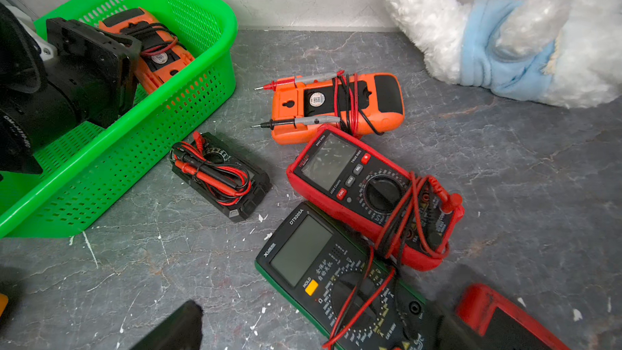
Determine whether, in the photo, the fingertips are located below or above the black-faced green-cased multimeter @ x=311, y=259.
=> Below.
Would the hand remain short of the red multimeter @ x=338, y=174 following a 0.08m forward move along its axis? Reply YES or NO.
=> YES.
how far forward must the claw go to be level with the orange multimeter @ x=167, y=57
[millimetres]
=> 299mm.
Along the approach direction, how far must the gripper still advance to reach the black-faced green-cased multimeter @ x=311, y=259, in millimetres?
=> 109mm.
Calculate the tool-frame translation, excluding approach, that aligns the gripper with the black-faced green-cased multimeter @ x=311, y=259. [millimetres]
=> Left by 7mm / down by 81mm.
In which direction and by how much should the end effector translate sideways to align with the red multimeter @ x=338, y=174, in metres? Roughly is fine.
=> Right by 0.02m.
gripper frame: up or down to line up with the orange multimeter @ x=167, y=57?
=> Up.
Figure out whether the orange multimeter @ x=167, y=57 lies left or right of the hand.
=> Left.
